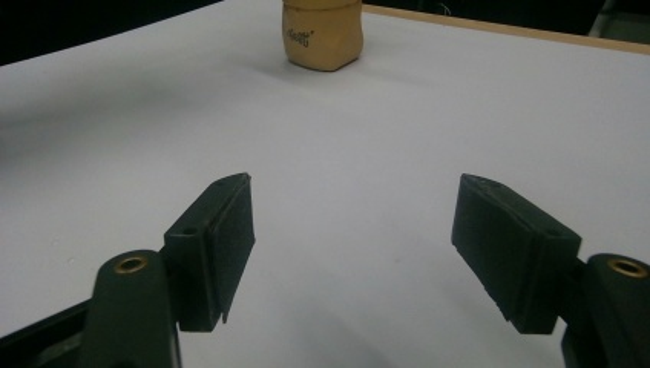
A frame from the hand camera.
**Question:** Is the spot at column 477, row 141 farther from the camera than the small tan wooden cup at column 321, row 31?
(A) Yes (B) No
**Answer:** B

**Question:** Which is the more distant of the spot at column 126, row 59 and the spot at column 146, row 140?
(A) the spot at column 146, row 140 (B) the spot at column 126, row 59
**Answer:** B

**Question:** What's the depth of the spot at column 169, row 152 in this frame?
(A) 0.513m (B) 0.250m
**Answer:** B

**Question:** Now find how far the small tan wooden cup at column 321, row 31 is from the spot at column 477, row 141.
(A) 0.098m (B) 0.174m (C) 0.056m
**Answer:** B

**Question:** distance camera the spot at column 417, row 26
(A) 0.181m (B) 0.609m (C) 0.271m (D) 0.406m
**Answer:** D

